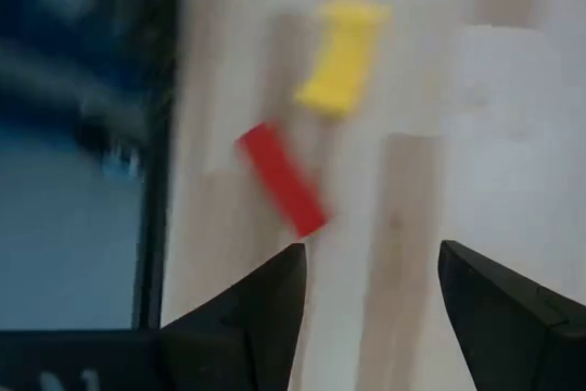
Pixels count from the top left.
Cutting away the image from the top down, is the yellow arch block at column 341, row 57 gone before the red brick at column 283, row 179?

yes

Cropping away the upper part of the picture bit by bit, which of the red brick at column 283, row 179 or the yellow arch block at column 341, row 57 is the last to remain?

the red brick

